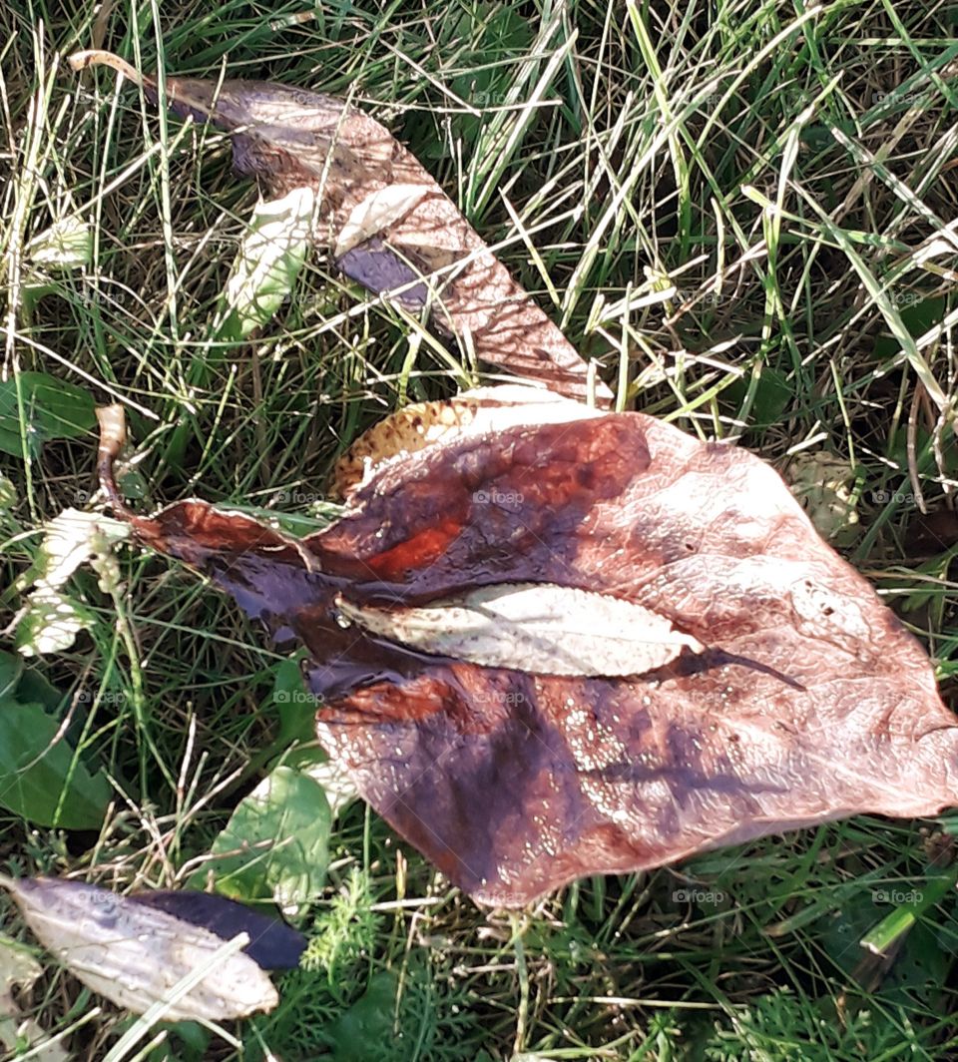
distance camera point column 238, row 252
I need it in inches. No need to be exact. 12
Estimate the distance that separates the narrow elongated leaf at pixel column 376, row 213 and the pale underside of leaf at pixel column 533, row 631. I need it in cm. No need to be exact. 8
